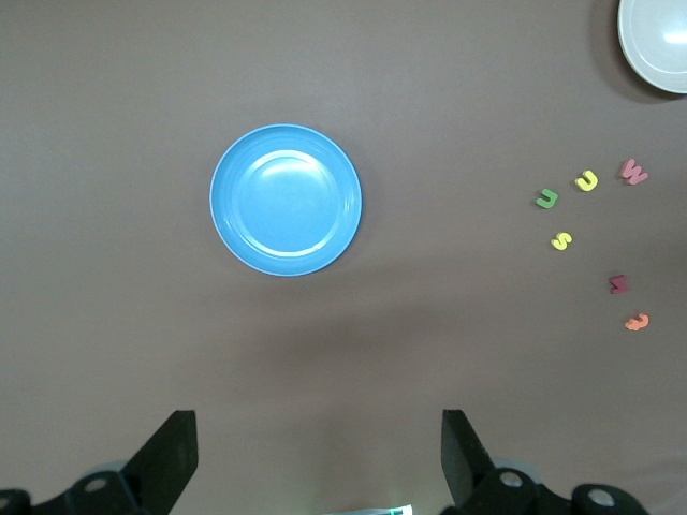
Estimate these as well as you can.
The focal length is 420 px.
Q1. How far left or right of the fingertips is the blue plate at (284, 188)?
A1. 0.073 m left to line up with the blue plate at (284, 188).

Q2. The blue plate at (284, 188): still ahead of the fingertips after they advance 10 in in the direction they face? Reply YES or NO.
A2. YES

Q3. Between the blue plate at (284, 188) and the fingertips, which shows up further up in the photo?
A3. The blue plate at (284, 188) is further up in the photo.

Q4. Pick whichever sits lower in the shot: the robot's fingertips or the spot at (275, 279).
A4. The robot's fingertips are lower in the shot.

